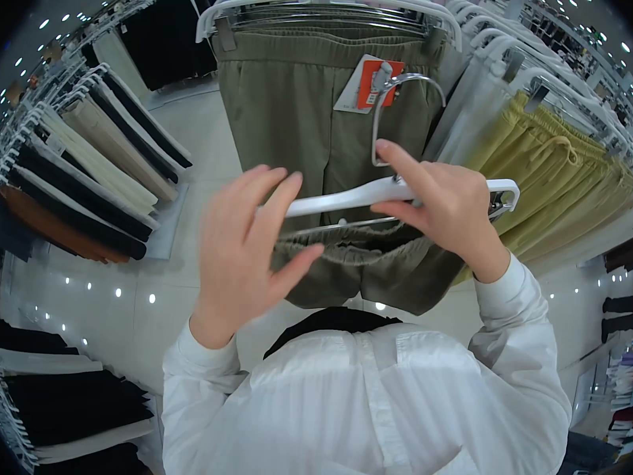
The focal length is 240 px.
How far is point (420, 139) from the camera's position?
1.349 ft

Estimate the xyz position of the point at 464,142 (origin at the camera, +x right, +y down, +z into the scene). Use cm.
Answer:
(25.6, -17.0, 34.5)

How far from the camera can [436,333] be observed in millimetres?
245

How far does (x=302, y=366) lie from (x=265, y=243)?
14.0cm

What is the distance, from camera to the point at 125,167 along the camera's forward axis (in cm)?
110.6

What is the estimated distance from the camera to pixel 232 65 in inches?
10.65

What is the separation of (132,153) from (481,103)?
5.193 ft

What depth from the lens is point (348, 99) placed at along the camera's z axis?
32.5 cm

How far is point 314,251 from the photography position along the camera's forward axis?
0.640 feet

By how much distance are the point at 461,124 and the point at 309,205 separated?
1.110 ft

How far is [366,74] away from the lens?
0.929ft

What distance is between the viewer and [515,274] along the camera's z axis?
0.215 metres

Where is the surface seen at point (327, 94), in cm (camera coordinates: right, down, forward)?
(1.6, -21.9, 32.6)

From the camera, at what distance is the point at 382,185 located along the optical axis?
0.640 feet

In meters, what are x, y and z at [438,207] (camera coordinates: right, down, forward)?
(0.092, -0.024, 0.166)
